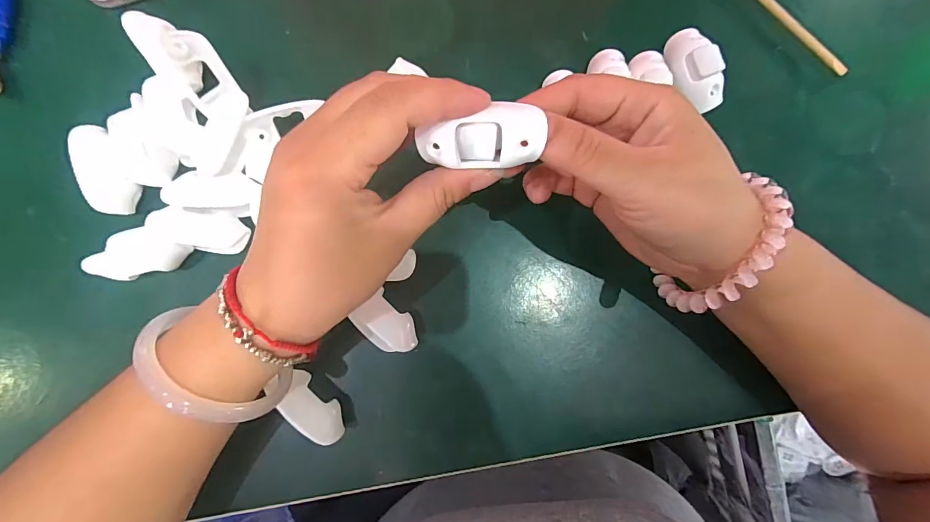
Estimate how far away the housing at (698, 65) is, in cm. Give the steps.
Edge pixels: (683, 29), (712, 109)
Actual size ~ 5.5 cm
Size in pixels = sqrt((712 - 683)**2 + (109 - 29)**2) = 85 px
Focal length ~ 420 px
Depth = focal length * actual size / size in pixels = 420 * 5.5 / 85 = 27.2 cm
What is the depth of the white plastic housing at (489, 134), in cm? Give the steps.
Edge pixels: (414, 134), (547, 134)
Actual size ~ 5.4 cm
Size in pixels = 547 - 414 = 133 px
Depth = focal length * actual size / size in pixels = 420 * 5.4 / 133 = 17.1 cm
